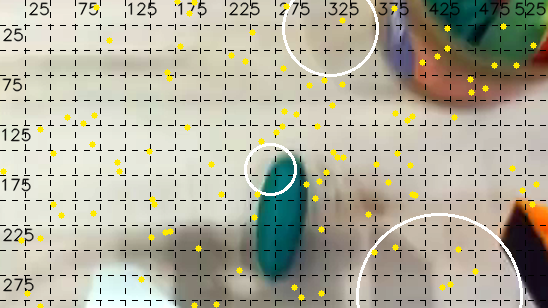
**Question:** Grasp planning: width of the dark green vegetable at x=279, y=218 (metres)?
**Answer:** Something like 0.034 m.

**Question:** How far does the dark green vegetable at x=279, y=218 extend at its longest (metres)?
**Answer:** Probably 0.088 m.

